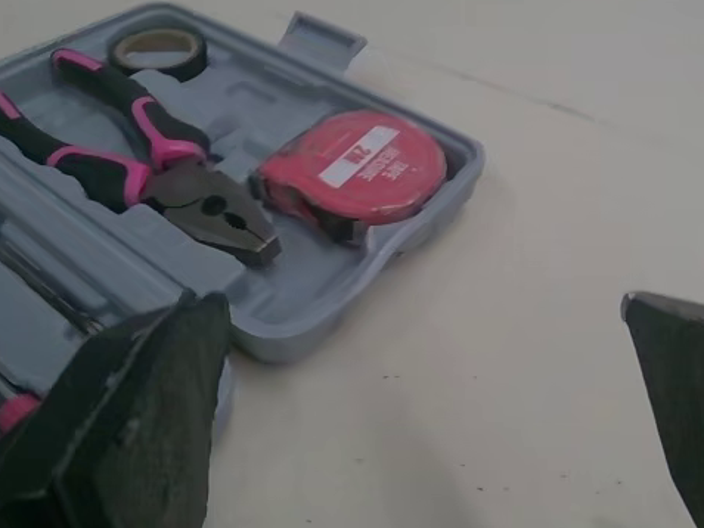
The distance of the tool case at <285, 326> from the red tape measure at <352, 176> is about 6.3 centimetres.
In the real scene, pixel <136, 130> and pixel <402, 236> are separated by 11.8 centimetres, point to point.
From the camera, the red tape measure at <352, 176> is more distant than the tool case at <285, 326> by 3.4 centimetres.
Relative to the camera, pixel <338, 519> sits at a depth of 15.0 centimetres.
